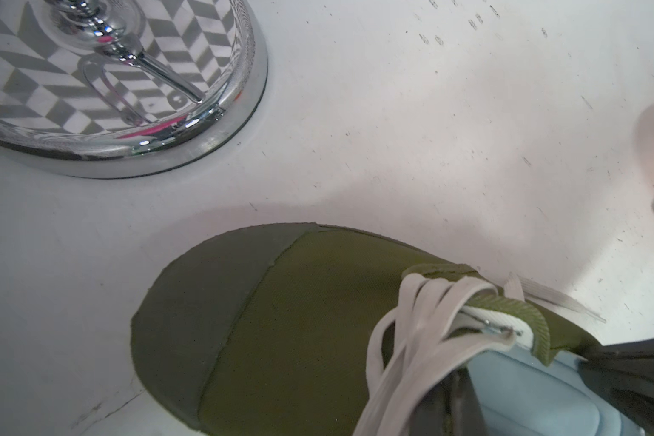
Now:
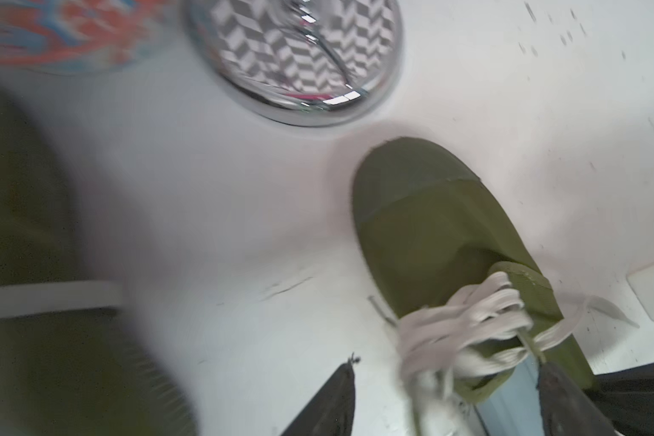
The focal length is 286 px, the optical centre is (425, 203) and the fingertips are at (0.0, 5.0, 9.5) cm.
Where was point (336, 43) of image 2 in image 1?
[182, 55]
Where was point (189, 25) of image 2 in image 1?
out of view
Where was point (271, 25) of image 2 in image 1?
[54, 47]
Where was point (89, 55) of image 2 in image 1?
out of view
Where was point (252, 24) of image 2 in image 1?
[18, 46]
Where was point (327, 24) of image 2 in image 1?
[149, 32]
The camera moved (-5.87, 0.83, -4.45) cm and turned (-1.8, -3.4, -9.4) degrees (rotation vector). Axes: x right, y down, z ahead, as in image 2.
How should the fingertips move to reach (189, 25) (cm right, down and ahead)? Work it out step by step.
Same point in image 1: out of view, so can't triangulate
Estimated depth ≈ 18.4 cm
Right of the camera ≈ -15.3 cm
Down from the camera ≈ -10.8 cm
Offset = (right, down, depth) - fingertips = (-15.3, -10.8, 18.4) - (0.0, 5.0, 9.5) = (-15.3, -15.8, 8.9) cm
Would closing now pinch that exact spot? no
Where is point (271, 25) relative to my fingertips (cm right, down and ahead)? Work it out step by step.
Same point in image 1: (54, 47)
Lens distortion: small
Without the rotation = (54, 47) rotated by (1.8, 3.4, 9.4) degrees = (118, -8)
Shift in x = 118 - 271 = -153 px
Pixels from centre = 118 - 425 = -307 px
Depth = (focal length * move right - pixels from centre * move ahead) / shift = (286 * (-5.87) - (-307) * (-4.45)) / (-153) = (-1678.82 - 1366.15) / (-153) = -3044.97 / (-153) = 19.9 cm
Right of the camera ≈ -10.8 cm
Down from the camera ≈ -11.6 cm
Offset = (right, down, depth) - fingertips = (-10.8, -11.6, 19.9) - (0.0, 5.0, 9.5) = (-10.8, -16.6, 10.4) cm
Would closing now pinch that exact spot? no
